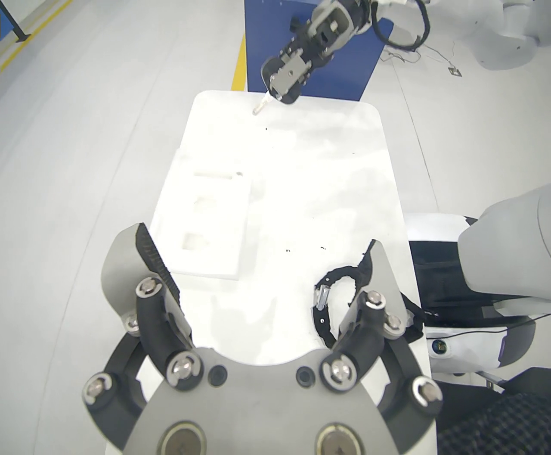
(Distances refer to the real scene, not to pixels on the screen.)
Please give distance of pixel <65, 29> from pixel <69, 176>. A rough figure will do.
Around 87 inches.

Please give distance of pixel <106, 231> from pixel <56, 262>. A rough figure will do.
Around 12 inches.

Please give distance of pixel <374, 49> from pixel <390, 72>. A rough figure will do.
Around 66 inches.

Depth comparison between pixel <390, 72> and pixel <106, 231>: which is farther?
Pixel <390, 72>.

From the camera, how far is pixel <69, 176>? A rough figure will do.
Around 49 inches.

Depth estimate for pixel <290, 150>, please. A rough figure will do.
Around 23 inches.

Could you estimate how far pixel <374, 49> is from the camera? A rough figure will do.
Around 22 inches.

